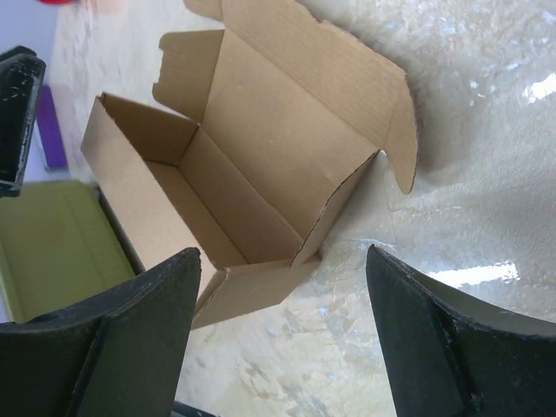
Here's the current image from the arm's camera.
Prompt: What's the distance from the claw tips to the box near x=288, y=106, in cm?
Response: 13.0 cm

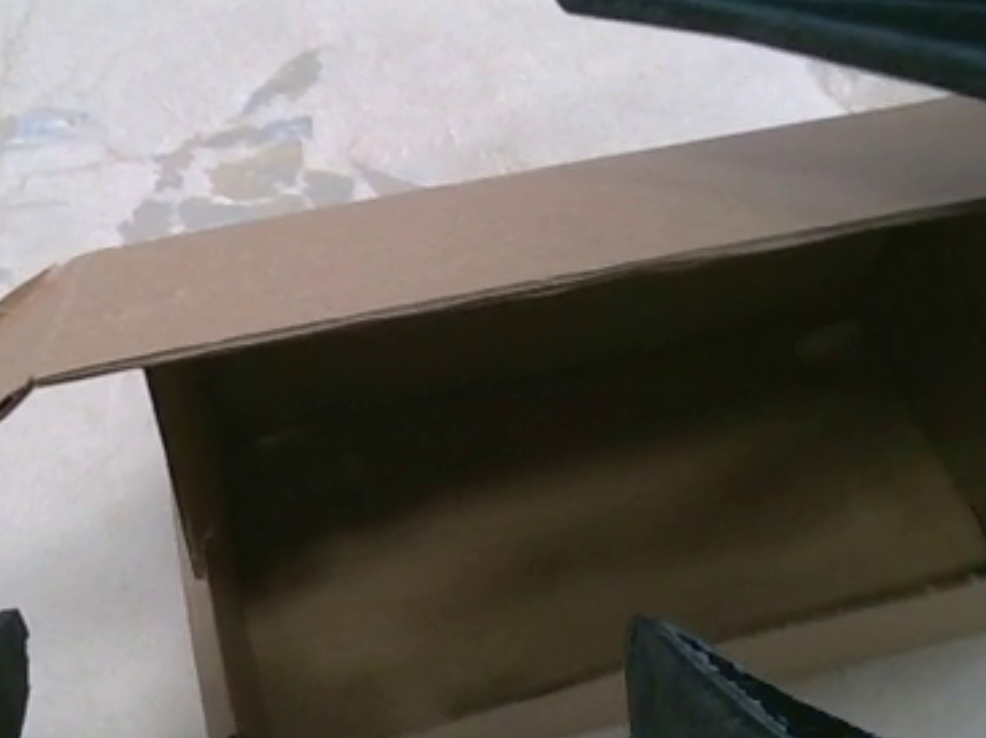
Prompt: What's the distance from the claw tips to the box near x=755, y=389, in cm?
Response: 16.1 cm

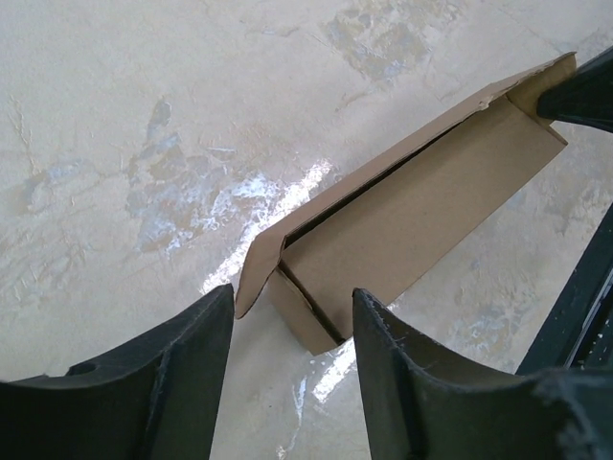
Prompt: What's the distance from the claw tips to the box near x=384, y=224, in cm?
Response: 6.1 cm

